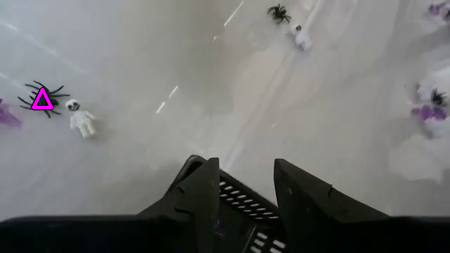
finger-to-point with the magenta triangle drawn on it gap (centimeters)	19
